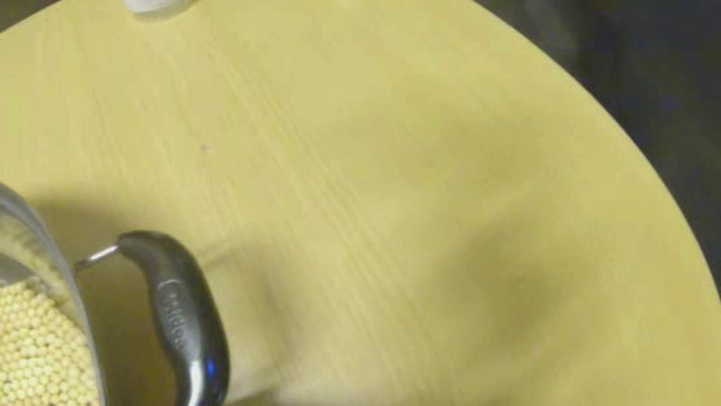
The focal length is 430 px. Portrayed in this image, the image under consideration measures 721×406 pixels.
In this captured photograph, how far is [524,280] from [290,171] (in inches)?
5.59

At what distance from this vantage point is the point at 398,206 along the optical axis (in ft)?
0.731

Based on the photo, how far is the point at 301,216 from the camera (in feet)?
0.709

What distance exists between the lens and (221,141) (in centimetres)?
23.9

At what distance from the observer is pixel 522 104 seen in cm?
27.2

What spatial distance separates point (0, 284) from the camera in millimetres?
174

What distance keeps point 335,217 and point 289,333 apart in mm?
70

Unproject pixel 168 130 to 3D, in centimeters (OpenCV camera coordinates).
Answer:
(-11.6, -5.5, 24.3)

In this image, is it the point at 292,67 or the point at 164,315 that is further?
the point at 292,67

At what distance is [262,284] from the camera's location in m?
0.195

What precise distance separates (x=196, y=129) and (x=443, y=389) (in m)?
0.215

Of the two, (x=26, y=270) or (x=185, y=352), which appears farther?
(x=26, y=270)

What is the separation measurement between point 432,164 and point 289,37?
15.4 centimetres

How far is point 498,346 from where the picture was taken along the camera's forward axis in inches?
7.47

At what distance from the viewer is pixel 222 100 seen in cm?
25.7

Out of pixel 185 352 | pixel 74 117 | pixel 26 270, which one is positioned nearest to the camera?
pixel 185 352

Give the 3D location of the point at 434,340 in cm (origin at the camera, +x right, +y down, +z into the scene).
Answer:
(3.8, 7.0, 18.8)

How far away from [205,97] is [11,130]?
0.549 feet

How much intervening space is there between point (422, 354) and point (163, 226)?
0.502ft

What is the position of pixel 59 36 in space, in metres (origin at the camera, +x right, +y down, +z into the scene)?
(-0.270, -0.207, 0.312)

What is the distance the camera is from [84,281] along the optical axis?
183mm

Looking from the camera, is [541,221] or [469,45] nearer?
[541,221]

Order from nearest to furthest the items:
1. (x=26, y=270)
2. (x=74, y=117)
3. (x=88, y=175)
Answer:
(x=26, y=270)
(x=88, y=175)
(x=74, y=117)
